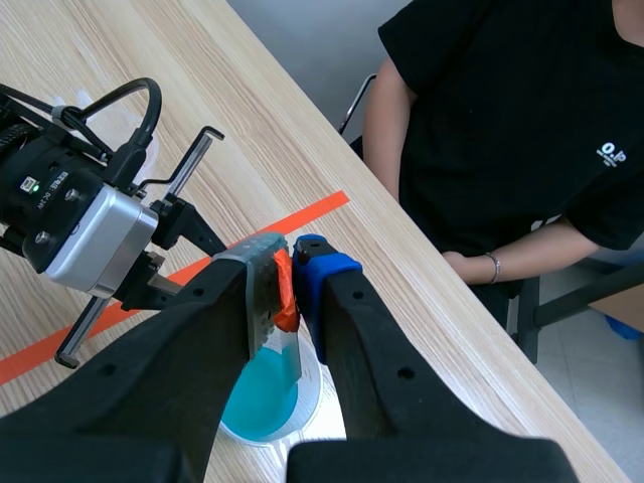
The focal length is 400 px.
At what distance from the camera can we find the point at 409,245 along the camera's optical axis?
52.8 centimetres

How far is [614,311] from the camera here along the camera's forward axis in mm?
1114

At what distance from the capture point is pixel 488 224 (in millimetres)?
684

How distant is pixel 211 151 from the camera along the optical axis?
1.645 feet

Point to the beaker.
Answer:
[264,404]

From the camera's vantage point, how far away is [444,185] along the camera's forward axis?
2.239 ft

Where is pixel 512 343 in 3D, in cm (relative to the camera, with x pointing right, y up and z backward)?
(23.8, -13.4, -50.4)

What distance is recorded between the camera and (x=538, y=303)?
4.554 ft

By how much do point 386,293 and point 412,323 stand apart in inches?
1.83

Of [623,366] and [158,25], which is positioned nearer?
[158,25]

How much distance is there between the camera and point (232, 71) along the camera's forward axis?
57.6cm

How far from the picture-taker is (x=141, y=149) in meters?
0.211

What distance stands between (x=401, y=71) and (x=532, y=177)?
0.906 ft

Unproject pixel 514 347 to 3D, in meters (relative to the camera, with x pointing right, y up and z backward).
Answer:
(0.240, -0.139, -0.503)

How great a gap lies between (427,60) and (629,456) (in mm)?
1507

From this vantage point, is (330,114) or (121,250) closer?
(121,250)

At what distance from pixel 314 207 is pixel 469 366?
0.272m

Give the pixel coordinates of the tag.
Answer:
[287,292]

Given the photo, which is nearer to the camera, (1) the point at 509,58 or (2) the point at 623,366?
(1) the point at 509,58
